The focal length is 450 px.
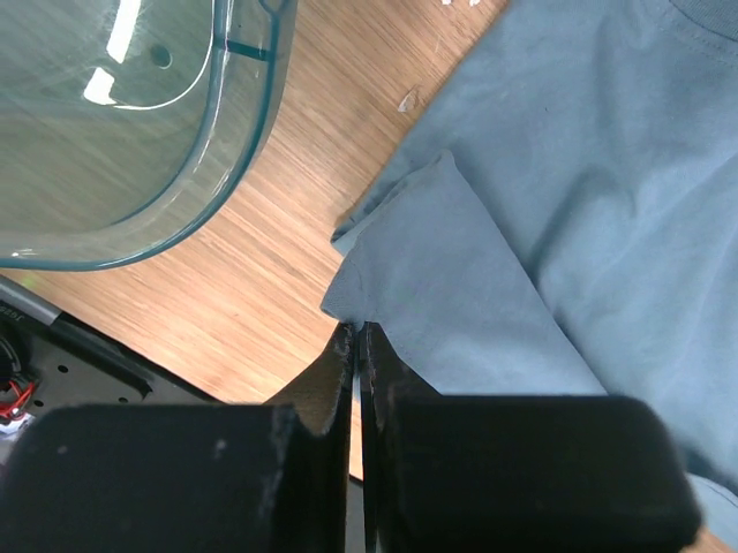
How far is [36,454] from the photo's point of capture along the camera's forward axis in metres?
0.032

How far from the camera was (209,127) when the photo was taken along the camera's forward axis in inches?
5.05

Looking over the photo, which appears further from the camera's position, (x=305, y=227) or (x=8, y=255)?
(x=305, y=227)

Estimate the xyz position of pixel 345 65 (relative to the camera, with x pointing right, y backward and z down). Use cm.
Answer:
(-1.1, -19.4, -9.2)

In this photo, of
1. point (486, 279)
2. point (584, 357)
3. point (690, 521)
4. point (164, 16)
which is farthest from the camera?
point (584, 357)

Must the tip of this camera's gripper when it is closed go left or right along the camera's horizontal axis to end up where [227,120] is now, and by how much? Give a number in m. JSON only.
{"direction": "left", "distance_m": 0.037}

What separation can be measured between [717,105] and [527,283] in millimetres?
108

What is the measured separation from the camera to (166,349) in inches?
10.94

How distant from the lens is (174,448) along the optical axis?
32 millimetres

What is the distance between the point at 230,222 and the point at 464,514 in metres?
0.223

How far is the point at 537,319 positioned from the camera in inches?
9.55

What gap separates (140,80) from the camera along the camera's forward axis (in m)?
0.198

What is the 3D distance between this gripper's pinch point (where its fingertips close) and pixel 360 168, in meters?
0.099

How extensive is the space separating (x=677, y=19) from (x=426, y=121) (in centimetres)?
10.6

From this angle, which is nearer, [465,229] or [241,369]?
[465,229]

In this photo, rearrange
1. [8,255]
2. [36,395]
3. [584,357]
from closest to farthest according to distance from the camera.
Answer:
[8,255]
[584,357]
[36,395]

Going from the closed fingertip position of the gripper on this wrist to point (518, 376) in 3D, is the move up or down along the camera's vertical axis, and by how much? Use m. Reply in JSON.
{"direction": "down", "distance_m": 0.036}

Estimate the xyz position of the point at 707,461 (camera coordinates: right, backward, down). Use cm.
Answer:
(23.3, -31.0, 12.6)

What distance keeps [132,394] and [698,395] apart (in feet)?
1.177

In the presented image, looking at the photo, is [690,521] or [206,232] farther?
[206,232]

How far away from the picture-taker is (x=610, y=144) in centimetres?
19.7

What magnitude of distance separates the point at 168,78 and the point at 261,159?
0.051 meters

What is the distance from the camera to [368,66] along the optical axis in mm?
194

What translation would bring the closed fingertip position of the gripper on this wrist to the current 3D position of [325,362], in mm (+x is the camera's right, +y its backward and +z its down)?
(-7, 41, 2)

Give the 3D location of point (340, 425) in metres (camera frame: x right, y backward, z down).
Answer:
(-0.005, -0.074, 0.024)

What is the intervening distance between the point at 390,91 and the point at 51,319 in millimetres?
234

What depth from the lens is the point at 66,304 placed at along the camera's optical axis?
0.860 ft
